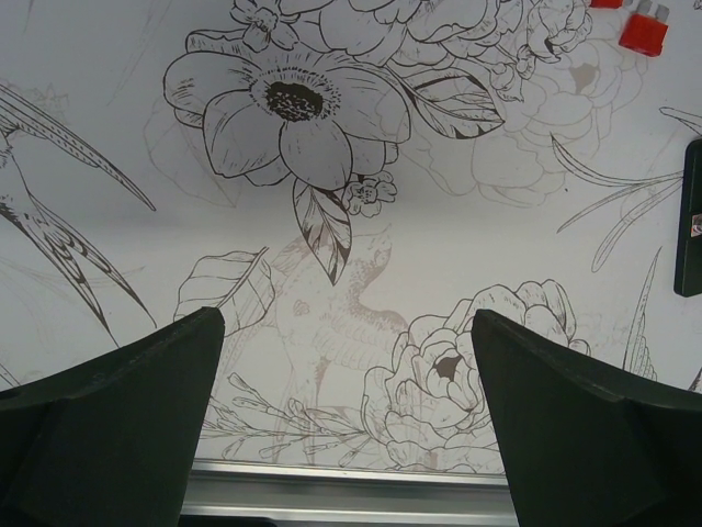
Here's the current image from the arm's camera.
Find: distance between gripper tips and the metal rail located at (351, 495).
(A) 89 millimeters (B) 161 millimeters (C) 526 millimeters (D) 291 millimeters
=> (B) 161 millimeters
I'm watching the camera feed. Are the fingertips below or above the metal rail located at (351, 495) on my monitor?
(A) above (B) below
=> (A) above
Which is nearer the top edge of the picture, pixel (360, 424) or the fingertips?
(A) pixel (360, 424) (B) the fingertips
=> (B) the fingertips
